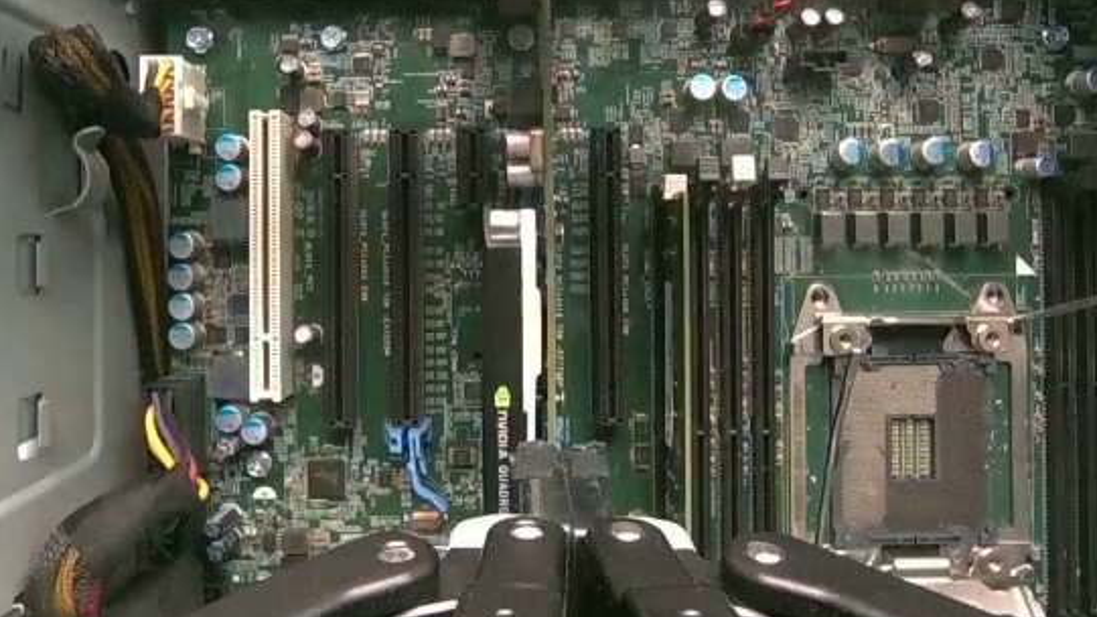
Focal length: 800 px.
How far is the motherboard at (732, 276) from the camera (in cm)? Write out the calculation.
Real span ≈ 27.1 cm
Opposite edges: (173, 296), (1043, 265)
Span in pixels = √((1043 − 173)² + (296 − 265)²) = 871 px
Depth = focal length × real span ÷ span in pixels = 800 × 27.1 ÷ 871 = 24.9 cm
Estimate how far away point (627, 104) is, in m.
0.250
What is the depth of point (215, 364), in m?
0.243
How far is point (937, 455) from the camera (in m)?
0.247
